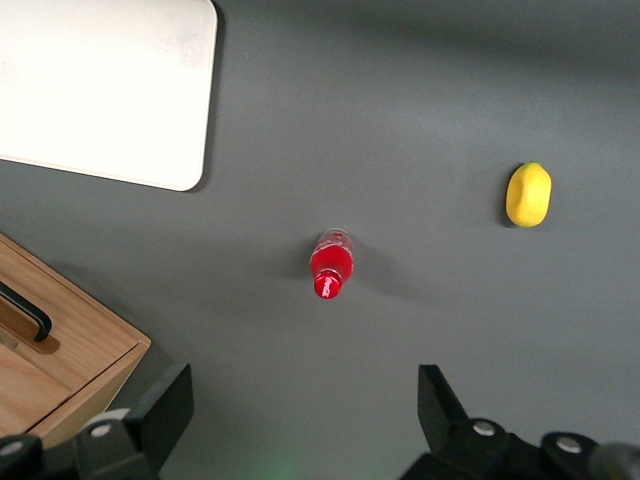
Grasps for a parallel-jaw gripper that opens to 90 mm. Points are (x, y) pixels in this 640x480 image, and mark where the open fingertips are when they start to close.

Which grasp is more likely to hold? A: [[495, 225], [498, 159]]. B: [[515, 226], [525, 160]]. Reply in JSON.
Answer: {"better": "B", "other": "misses"}

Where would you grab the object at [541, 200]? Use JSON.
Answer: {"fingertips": [[498, 196], [554, 186]]}

